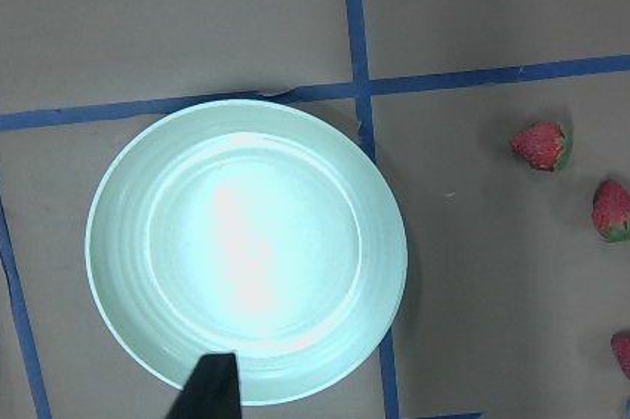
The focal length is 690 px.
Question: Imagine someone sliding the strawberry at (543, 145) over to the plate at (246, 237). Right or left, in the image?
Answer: Left.

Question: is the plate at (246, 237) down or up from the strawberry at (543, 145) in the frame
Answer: Down.

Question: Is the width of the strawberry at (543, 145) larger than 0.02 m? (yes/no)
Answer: Yes.

